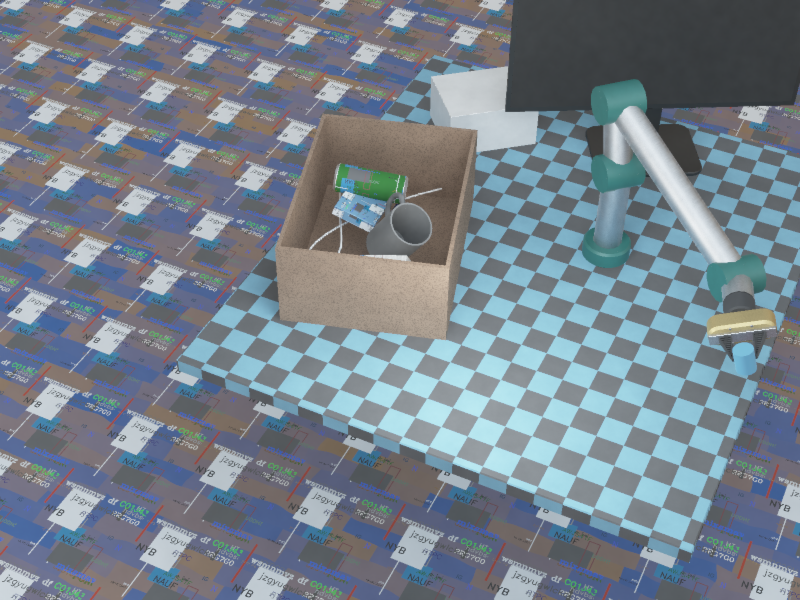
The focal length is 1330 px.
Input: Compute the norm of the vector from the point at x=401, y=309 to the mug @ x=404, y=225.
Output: About 0.18 metres, straight-line.
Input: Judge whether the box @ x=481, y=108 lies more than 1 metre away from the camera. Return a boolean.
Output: true
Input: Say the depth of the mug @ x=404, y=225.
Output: 2.41 metres.
